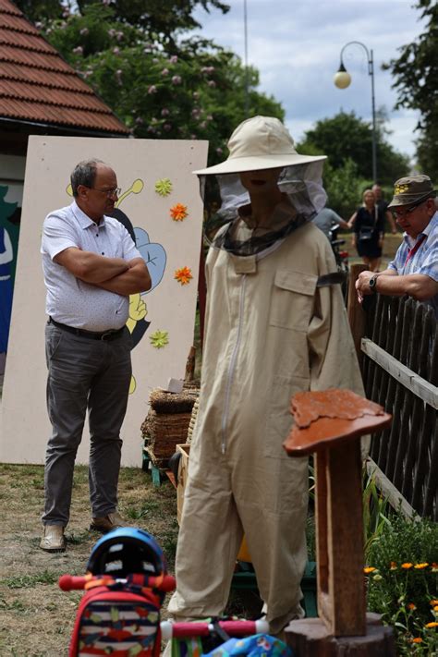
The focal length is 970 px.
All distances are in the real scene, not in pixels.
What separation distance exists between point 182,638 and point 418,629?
1.17 meters

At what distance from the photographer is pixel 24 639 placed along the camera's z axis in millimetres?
3977

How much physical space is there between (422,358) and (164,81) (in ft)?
41.1

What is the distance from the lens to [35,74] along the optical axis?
1098 centimetres

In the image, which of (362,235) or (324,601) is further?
(362,235)

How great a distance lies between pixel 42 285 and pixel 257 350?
3879 mm

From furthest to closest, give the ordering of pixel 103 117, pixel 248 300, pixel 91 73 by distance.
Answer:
pixel 91 73 > pixel 103 117 > pixel 248 300

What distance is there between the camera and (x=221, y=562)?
11.6ft

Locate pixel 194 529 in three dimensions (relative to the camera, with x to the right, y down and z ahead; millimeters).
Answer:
(-89, 725, 3508)

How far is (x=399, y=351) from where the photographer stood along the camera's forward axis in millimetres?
5035

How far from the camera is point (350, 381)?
3.36m

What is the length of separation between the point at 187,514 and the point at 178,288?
3.55 metres

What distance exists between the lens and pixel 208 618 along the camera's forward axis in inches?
125

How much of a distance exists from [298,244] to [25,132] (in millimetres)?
7670

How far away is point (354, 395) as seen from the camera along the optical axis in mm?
2826

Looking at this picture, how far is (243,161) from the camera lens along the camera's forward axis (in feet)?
11.0

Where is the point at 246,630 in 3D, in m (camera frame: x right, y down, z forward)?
(0.08, 0.90, 2.88)

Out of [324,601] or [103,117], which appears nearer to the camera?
[324,601]

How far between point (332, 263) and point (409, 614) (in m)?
1.35

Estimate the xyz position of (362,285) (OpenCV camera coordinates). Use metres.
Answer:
(0.77, -0.23, 5.18)

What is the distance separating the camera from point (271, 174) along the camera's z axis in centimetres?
337

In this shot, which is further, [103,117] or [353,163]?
[353,163]

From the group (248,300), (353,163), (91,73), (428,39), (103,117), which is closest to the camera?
(248,300)
